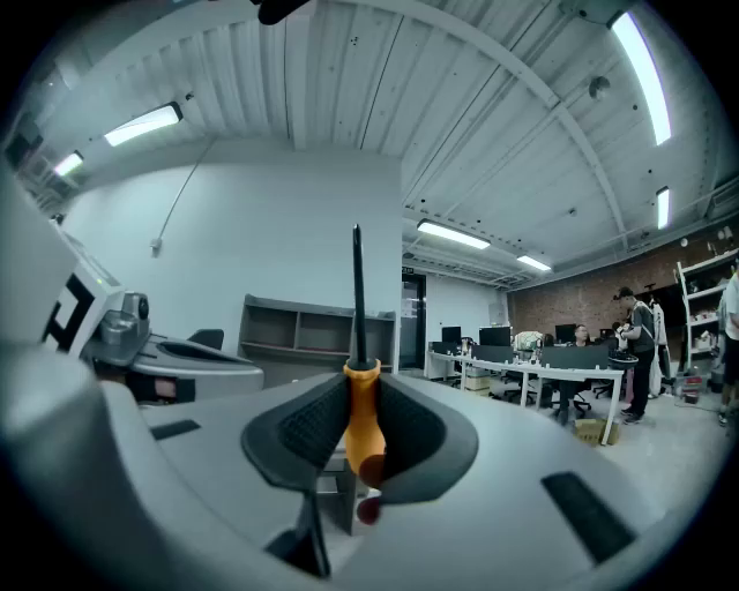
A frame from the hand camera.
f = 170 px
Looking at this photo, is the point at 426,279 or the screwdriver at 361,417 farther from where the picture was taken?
point at 426,279
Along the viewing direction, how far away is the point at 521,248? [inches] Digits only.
112.7
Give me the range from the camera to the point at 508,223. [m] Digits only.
2.250
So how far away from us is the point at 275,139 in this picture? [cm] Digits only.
123.8
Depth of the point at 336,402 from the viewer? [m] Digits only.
0.087
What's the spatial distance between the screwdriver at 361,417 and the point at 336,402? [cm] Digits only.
2.5
